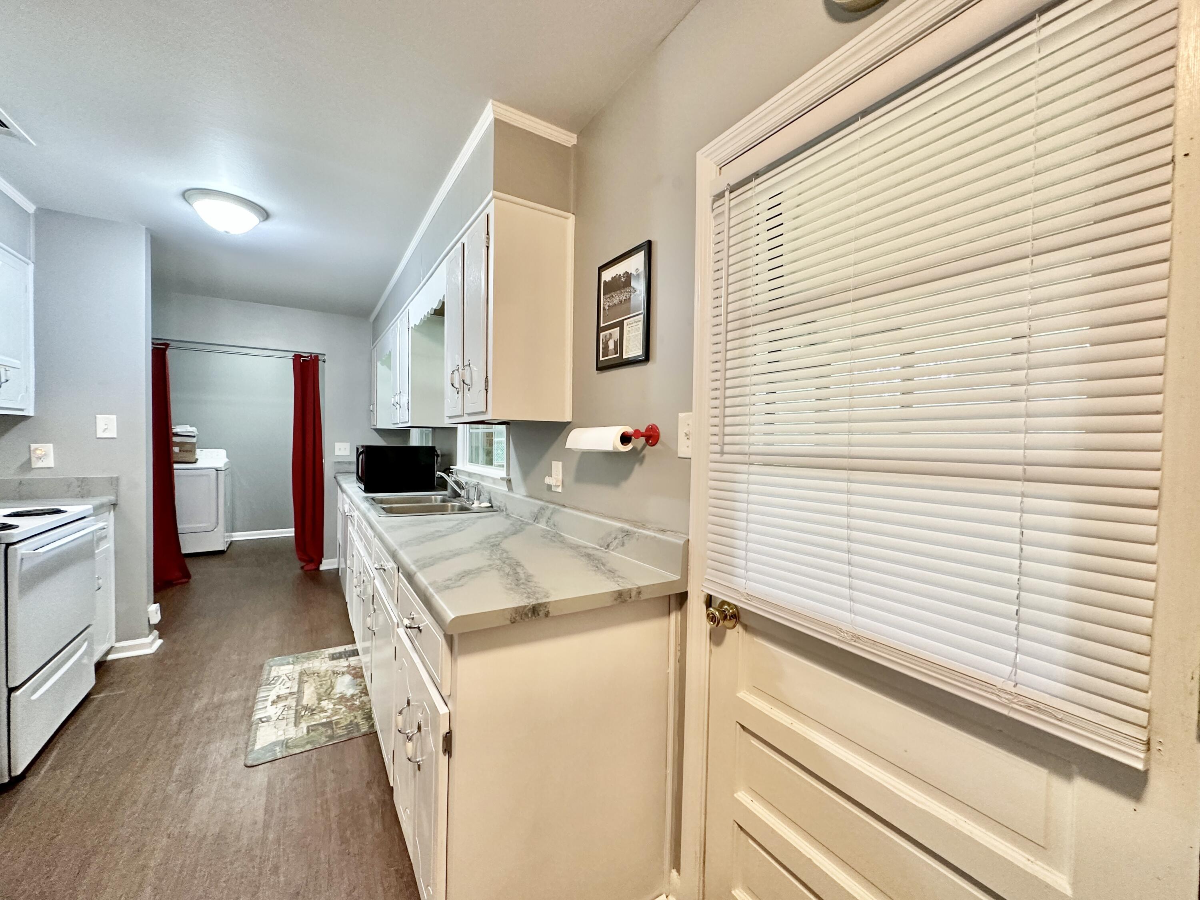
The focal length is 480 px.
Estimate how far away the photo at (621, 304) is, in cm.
153.9
